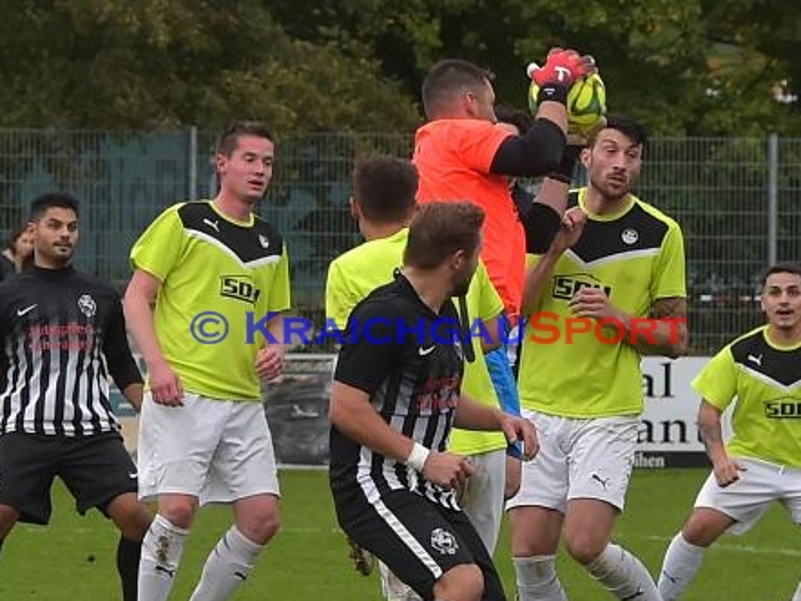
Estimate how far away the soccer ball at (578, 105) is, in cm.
1457.6
